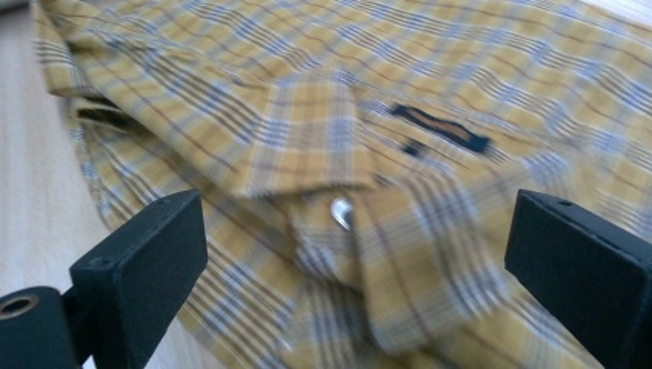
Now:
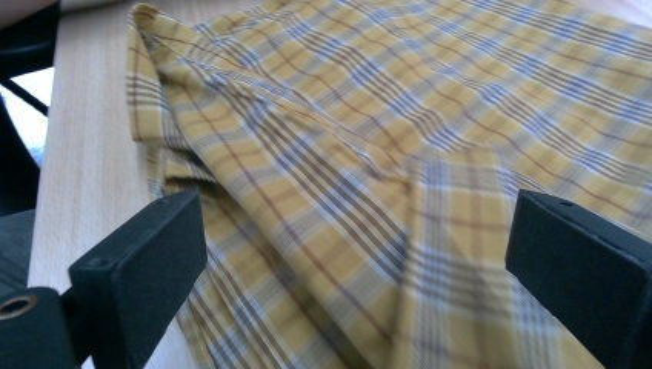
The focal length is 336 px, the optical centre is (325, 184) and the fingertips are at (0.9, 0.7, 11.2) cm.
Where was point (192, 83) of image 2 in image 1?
[97, 46]
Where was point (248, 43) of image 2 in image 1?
[148, 18]
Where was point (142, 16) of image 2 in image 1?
[46, 0]
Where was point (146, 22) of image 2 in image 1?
[51, 4]
